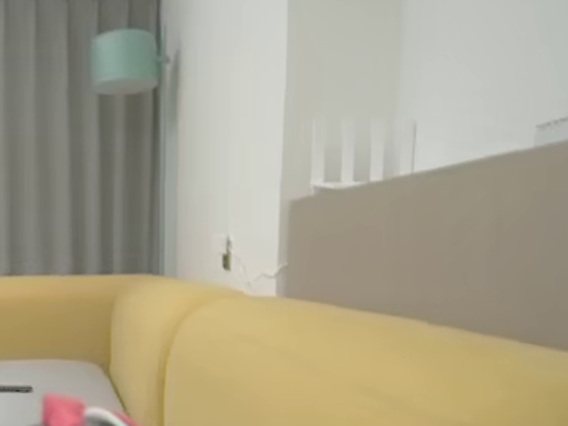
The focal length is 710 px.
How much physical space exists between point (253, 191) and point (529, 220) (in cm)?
117.4

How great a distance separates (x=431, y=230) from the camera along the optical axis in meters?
1.204

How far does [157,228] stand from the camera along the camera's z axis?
12.296ft

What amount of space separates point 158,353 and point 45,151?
229.2cm

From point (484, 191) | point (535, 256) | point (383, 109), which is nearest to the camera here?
point (535, 256)

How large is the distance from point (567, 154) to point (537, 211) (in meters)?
0.074

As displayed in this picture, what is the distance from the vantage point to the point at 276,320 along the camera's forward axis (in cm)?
107.9

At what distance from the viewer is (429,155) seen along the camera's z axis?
5.918ft

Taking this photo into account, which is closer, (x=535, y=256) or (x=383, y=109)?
(x=535, y=256)

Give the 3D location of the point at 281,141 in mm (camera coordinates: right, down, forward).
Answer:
(-13, -166, 1863)

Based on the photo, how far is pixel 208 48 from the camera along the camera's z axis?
2.750m

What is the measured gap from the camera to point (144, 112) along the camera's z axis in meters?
3.760

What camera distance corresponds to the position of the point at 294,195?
6.132 ft

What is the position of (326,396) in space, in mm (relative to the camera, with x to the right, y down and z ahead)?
(46, 182, 737)

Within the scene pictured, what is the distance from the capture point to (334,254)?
5.165 feet

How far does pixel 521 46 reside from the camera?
1.530 metres

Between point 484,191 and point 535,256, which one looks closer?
point 535,256

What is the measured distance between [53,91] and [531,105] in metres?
2.680

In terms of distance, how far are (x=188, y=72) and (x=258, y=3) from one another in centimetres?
97.8

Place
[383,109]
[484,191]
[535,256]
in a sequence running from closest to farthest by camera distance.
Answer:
[535,256]
[484,191]
[383,109]

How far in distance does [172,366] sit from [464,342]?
83.2 centimetres

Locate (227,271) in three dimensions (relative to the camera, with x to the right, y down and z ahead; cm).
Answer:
(-17.3, 18.1, 236.2)
